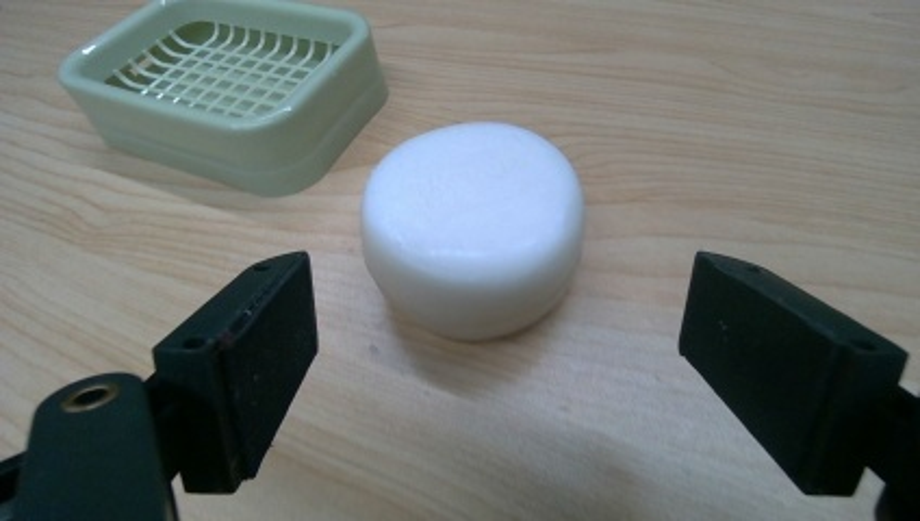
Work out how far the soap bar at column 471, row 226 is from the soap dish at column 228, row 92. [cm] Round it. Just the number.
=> 15
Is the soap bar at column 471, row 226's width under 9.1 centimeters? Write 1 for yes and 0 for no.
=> 1
